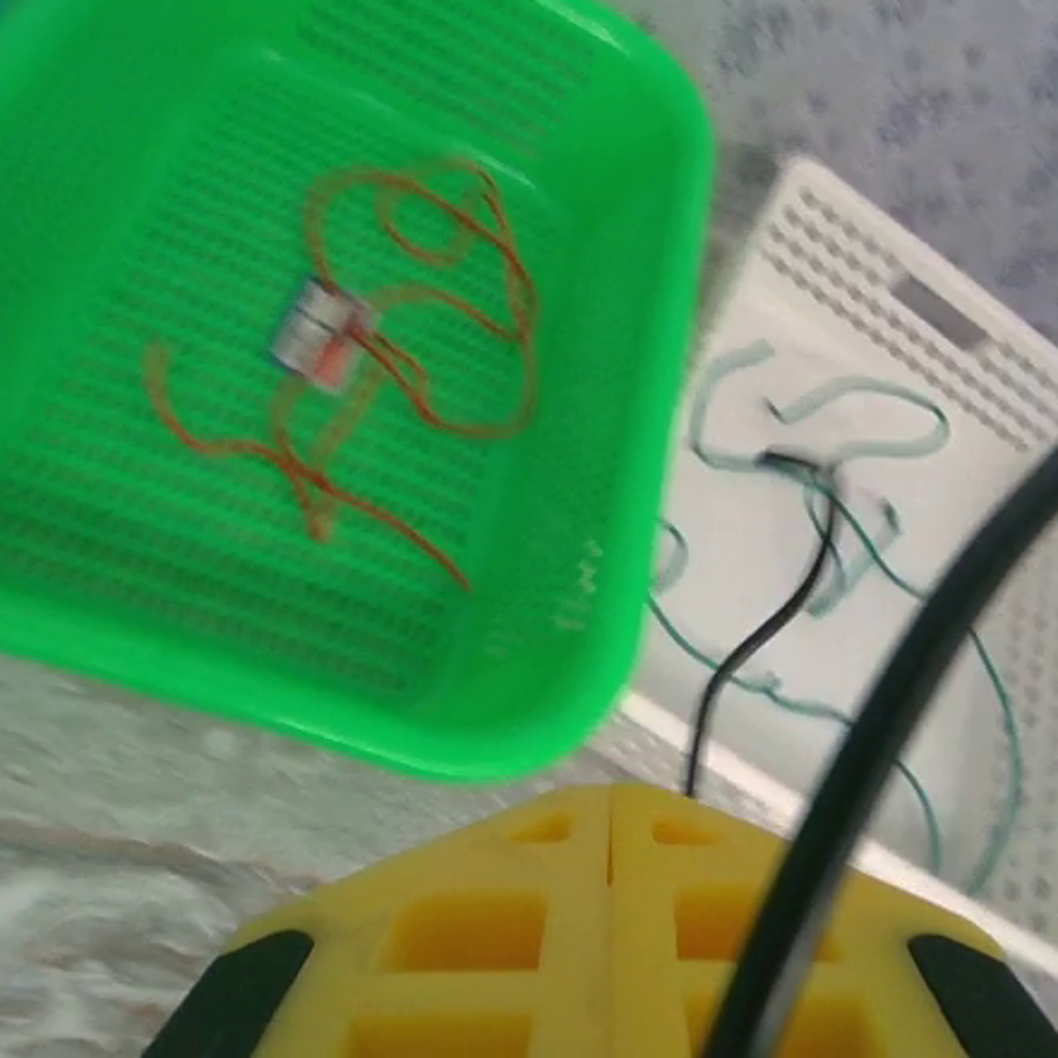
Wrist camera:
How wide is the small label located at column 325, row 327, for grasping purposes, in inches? About 1.3 in, judging by the image.
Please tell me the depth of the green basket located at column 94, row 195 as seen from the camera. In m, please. About 0.373 m from the camera.
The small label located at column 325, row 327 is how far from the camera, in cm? It's 41.5 cm away.
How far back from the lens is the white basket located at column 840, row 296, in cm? The camera is 55.7 cm from the white basket located at column 840, row 296.
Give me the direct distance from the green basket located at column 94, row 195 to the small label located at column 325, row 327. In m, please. approx 0.102 m
